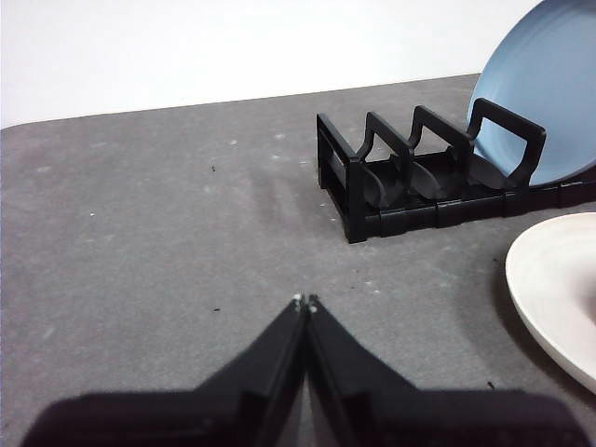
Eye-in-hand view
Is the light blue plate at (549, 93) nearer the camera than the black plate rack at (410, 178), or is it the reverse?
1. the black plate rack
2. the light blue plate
1. the black plate rack
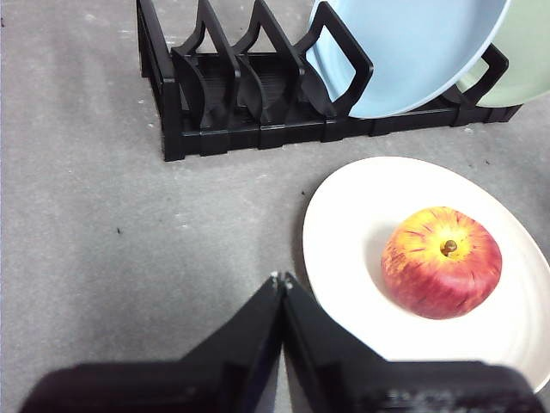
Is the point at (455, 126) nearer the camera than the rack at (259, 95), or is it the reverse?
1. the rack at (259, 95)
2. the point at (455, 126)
1. the rack at (259, 95)
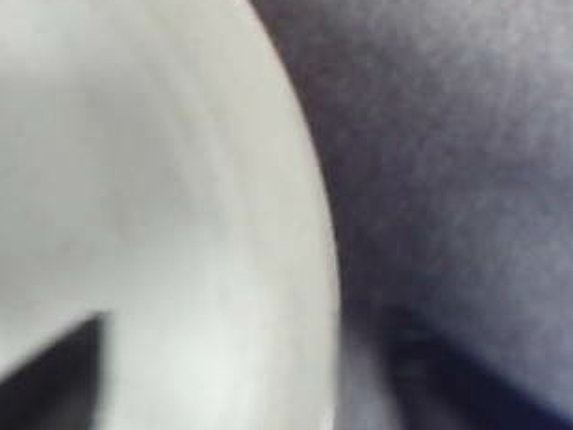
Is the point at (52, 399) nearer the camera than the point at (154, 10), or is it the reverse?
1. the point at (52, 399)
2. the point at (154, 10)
1. the point at (52, 399)
